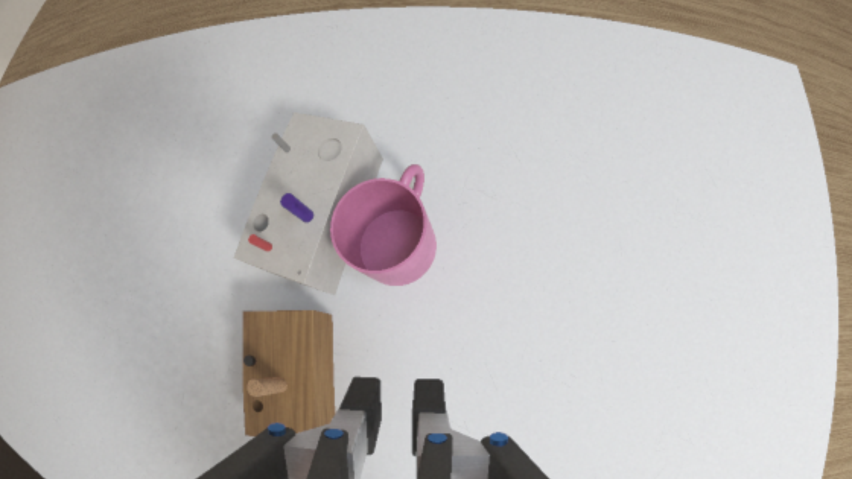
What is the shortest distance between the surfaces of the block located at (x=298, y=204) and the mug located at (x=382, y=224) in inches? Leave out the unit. 0.2
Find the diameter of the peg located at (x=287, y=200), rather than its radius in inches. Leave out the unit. 0.5
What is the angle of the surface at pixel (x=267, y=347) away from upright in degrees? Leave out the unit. 90
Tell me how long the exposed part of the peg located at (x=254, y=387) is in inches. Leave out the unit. 1.8
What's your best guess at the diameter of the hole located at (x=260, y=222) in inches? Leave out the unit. 0.7
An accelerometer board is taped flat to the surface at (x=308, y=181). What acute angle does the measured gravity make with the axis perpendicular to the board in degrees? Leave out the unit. 0
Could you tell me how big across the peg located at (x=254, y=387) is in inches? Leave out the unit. 0.6
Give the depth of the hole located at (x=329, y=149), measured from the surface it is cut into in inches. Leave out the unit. 0.2
